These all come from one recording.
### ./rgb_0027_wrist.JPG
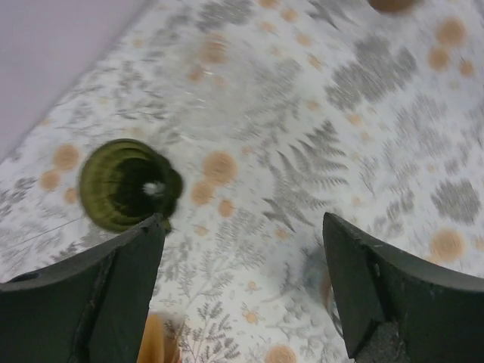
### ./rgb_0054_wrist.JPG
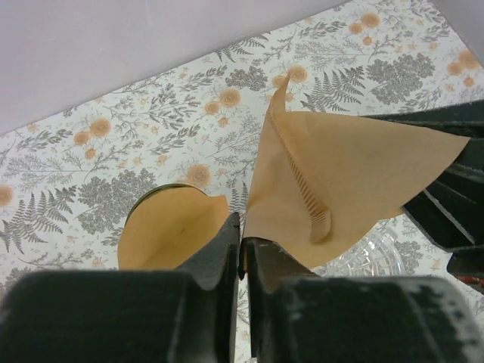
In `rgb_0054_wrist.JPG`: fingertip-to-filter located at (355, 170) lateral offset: Right by 4.7 cm
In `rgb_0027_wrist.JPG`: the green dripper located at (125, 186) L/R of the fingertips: Left
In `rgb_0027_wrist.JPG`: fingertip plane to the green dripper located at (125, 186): 16.4 cm
